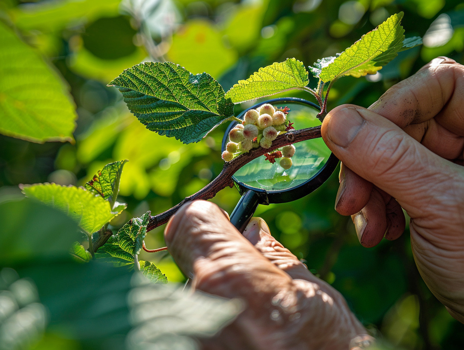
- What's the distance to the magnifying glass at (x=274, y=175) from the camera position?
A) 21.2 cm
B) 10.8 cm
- A
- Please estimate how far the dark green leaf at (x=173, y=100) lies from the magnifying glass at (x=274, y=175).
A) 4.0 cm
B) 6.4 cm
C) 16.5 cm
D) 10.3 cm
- B
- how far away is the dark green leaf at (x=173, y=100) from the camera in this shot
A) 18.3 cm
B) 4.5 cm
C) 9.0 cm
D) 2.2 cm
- A
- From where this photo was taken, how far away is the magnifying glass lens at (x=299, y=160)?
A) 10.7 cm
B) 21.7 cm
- B
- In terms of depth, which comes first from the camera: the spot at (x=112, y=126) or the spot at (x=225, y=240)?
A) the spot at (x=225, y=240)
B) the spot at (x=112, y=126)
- A
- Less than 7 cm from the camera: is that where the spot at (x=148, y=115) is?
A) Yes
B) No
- B
